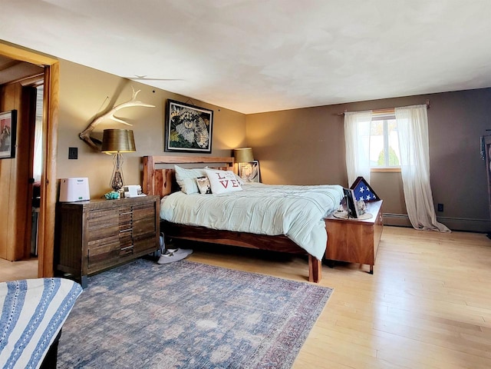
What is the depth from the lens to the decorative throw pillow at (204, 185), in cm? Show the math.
Edges: (201, 176), (206, 194)
True span across the line of sight ≈ 25.7 cm
Span in pixels = √((206 − 201)² + (194 − 176)²) = 19 px
Focal length ≈ 270 px
Distance from the camera = focal length × true span / span in pixels = 270 × 25.7 / 19 = 365.2 cm
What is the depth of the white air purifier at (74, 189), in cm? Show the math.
Edges: (59, 190), (89, 190)
True span across the line of sight ≈ 30.3 cm
Span in pixels = 89 − 59 = 30 px
Distance from the camera = focal length × true span / span in pixels = 270 × 30.3 / 30 = 272.7 cm
